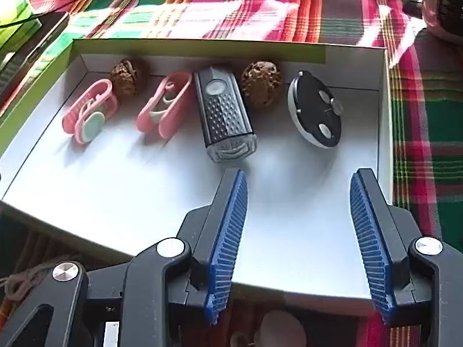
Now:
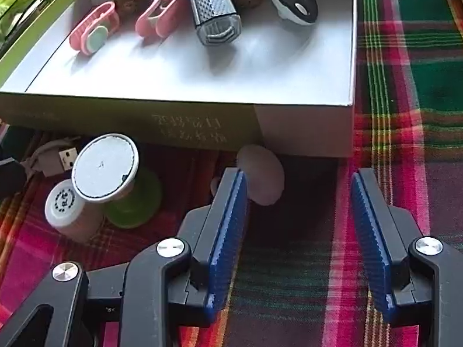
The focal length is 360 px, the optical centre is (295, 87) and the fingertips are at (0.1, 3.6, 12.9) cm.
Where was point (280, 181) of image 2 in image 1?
[302, 345]
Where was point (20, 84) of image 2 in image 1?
[10, 165]
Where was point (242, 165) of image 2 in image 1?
[263, 336]
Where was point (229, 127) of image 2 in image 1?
[249, 292]
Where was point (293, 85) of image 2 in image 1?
[316, 229]
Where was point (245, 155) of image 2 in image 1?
[268, 324]
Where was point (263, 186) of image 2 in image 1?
out of view
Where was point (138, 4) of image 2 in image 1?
[138, 88]
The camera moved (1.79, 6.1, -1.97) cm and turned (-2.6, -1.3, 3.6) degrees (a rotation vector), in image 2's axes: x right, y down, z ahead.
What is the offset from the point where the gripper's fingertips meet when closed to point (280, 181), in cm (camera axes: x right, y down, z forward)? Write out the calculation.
Same point in image 1: (302, 345)
Lens distortion: too large to triangulate
Estimated depth ≈ 14.1 cm
Right of the camera = (x - centre x) * depth / focal length = (280 - 295) * 14.1 / 360 = -0.6 cm
Down from the camera = (y - centre y) * depth / focal length = (181 - 87) * 14.1 / 360 = 3.7 cm
From the fingertips = (right, down, depth) - fingertips = (-0.6, 3.7, 14.1) - (0.1, 3.6, 12.9) = (-0.7, 0.1, 1.2) cm
Between the fingers? maybe
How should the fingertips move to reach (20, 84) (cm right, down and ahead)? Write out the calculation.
Same point in image 1: (10, 165)
Lens distortion: too large to triangulate
Estimated depth ≈ 21.3 cm
Right of the camera ≈ -20.7 cm
Down from the camera ≈ -0.3 cm
From the fingertips = (right, down, depth) - fingertips = (-20.7, -0.3, 21.3) - (0.1, 3.6, 12.9) = (-20.8, -3.9, 8.4) cm
Between the fingers? no
